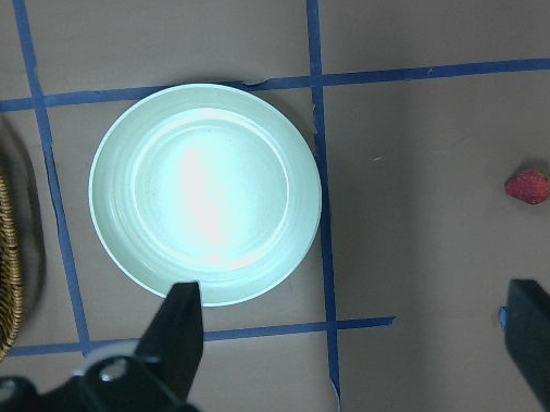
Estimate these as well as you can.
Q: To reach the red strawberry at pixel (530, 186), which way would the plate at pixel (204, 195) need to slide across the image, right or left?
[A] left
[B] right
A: [B]
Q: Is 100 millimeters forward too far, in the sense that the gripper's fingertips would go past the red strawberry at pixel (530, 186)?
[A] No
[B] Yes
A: [A]
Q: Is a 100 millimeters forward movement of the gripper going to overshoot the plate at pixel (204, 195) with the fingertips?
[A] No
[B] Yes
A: [A]
